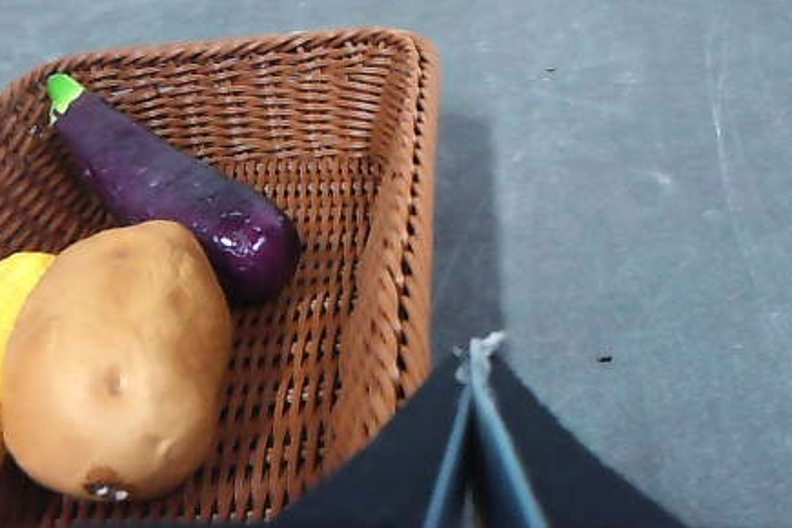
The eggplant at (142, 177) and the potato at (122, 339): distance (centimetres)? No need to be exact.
11 cm
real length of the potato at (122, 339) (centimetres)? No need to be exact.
8 cm
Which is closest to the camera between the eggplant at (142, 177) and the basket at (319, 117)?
the eggplant
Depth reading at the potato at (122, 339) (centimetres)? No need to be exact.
22 cm
